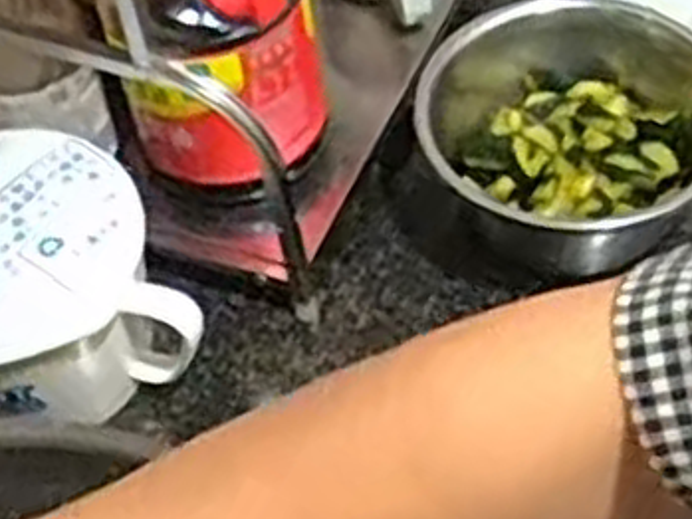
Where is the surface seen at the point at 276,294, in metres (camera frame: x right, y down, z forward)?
(-0.040, 0.020, 0.768)

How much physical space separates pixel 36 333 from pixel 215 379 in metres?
0.13

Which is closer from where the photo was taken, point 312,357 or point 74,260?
point 74,260

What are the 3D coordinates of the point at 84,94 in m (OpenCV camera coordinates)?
(-0.149, -0.094, 0.752)

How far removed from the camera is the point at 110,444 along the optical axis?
1.802 ft

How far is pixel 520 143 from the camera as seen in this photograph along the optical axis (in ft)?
2.56

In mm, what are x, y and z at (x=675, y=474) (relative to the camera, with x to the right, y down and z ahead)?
(83, 54, 327)

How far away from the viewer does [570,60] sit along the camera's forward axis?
0.82 metres

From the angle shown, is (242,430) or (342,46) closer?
(242,430)

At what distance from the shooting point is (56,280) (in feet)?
2.13

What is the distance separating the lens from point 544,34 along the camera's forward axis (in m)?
0.81

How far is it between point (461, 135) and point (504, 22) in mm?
73

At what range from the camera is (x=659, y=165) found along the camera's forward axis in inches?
30.52

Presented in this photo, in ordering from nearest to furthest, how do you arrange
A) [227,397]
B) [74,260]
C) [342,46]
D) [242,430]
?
[242,430]
[74,260]
[227,397]
[342,46]

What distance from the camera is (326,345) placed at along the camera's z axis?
2.432 feet

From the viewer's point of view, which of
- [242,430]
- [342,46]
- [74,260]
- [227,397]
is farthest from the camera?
[342,46]

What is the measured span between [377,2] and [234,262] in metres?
0.22

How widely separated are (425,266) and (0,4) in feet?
0.92

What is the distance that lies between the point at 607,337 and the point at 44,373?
0.39 metres

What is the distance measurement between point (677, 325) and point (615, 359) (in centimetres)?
1.8

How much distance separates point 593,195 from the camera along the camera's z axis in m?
0.74

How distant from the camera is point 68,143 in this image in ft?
2.30
